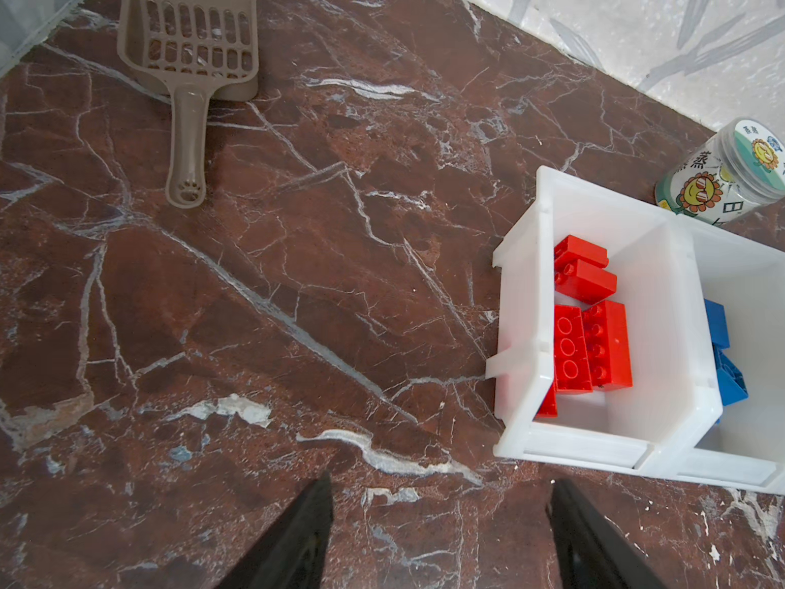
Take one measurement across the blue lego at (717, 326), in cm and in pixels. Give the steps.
Real size ≈ 4.0 cm
Endpoints: (713, 302), (722, 348)
Size in the image = sqrt((722 - 713)^2 + (348 - 302)^2) = 47 px
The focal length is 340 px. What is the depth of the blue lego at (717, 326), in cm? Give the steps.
Distance = focal length * real size / size in the image = 340 * 4.0 / 47 = 28.9 cm
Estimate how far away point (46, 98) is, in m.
0.236
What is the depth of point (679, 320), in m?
0.234
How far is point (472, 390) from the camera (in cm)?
25.8
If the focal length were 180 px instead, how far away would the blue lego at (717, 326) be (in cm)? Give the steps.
Distance = focal length * real size / size in the image = 180 * 4.0 / 47 = 15.3 cm
